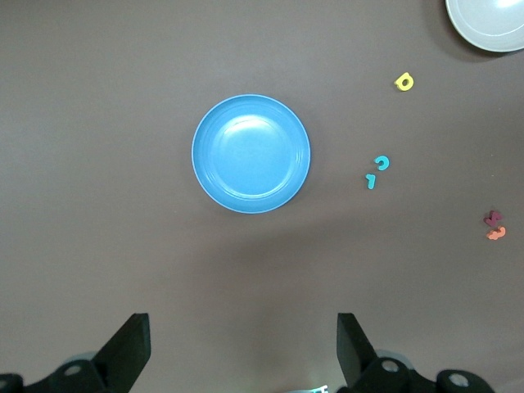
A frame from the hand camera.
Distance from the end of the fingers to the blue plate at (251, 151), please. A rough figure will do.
About 408 millimeters.

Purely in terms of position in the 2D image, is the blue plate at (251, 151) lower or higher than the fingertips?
Higher.

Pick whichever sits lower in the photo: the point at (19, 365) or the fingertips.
The point at (19, 365).

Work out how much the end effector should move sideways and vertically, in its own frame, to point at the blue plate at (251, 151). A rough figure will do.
12 millimeters left, then 111 millimeters up.

